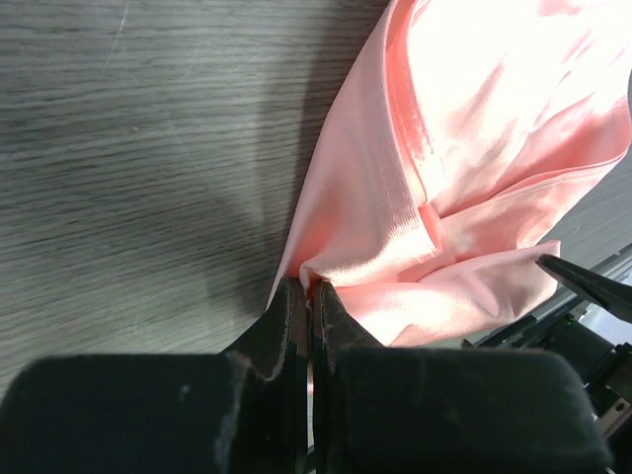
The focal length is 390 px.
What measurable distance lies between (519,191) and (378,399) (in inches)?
8.90

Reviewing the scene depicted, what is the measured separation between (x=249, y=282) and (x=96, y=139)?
73mm

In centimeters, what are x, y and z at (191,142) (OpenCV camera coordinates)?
(-3.4, -2.6, 10.5)

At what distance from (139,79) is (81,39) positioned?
13mm

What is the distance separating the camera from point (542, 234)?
0.25 m

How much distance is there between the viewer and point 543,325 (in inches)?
18.46

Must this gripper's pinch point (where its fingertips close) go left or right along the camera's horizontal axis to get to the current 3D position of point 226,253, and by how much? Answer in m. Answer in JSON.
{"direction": "left", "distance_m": 0.027}

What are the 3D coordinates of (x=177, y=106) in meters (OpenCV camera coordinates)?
(-0.035, -0.034, 0.098)

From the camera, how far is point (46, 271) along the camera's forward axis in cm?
10.0

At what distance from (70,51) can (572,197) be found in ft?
0.90

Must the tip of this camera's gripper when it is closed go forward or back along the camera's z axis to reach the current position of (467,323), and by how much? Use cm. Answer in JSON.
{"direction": "forward", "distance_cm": 6.7}

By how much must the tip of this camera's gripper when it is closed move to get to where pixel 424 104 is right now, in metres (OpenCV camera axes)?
(0.046, -0.072, 0.005)

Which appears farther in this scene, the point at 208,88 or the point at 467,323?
the point at 467,323

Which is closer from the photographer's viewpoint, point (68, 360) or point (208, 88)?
point (68, 360)

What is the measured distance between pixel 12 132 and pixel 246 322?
0.10 m

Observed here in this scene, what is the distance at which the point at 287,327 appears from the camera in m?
0.09

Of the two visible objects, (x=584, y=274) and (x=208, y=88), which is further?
(x=584, y=274)

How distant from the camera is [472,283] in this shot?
0.731ft

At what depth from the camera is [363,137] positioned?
0.432 feet

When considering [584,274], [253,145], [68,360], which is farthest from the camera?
[584,274]

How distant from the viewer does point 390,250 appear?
14.3 centimetres

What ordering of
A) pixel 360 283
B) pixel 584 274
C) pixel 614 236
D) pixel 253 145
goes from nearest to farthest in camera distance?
1. pixel 253 145
2. pixel 360 283
3. pixel 584 274
4. pixel 614 236

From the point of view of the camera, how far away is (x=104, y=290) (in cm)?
11.2

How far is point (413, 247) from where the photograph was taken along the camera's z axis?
0.14m

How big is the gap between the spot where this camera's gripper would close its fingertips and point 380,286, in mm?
40

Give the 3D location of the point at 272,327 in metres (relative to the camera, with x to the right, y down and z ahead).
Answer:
(-0.011, 0.021, 0.093)
